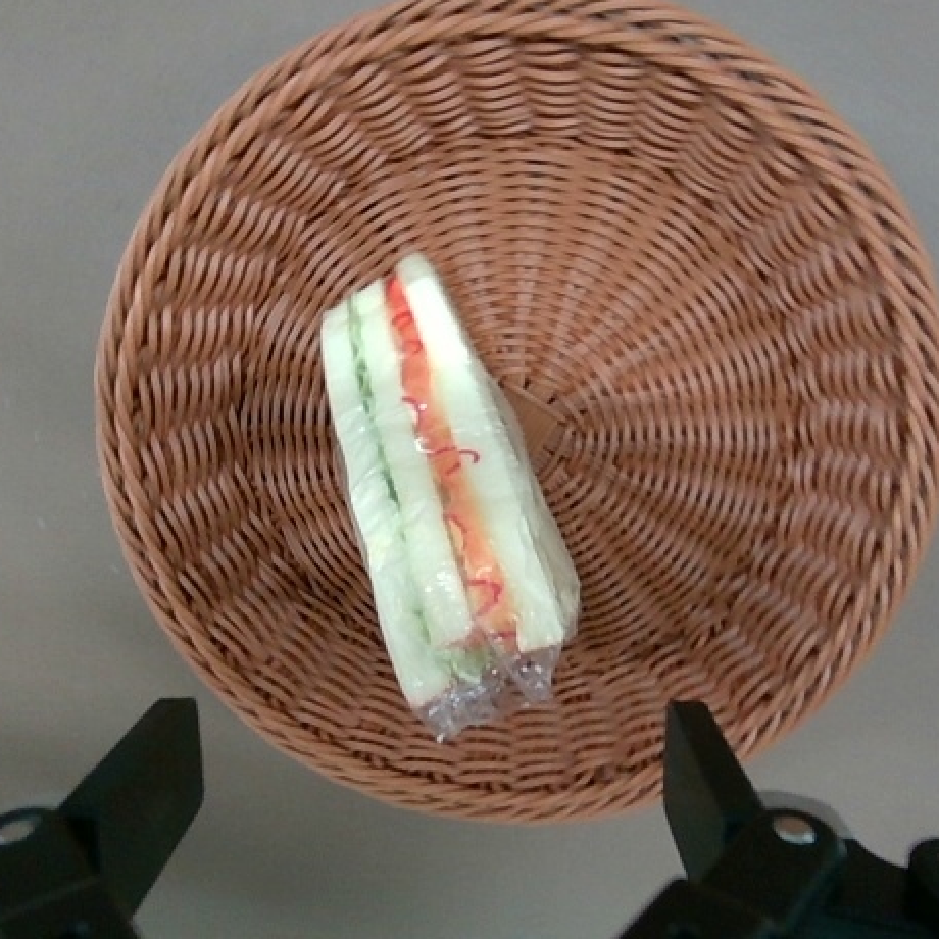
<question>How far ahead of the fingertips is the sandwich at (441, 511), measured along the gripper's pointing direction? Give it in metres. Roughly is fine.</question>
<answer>The fingertips would come level with the sandwich at (441, 511) after a forward move of 0.07 metres.</answer>
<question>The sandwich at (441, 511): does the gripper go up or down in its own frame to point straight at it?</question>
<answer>In the end effector's frame, the vertical direction toward the sandwich at (441, 511) is up.</answer>
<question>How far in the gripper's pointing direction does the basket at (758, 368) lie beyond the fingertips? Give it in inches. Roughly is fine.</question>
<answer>Measured along the approach axis, the fingertips are short of the basket at (758, 368) by 6 inches.</answer>
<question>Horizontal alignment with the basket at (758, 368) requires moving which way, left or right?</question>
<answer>For alignment with the basket at (758, 368), the direction of travel is right.</answer>
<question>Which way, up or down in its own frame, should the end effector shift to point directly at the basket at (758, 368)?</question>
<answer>In the tool frame, the vertical direction toward the basket at (758, 368) is up.</answer>
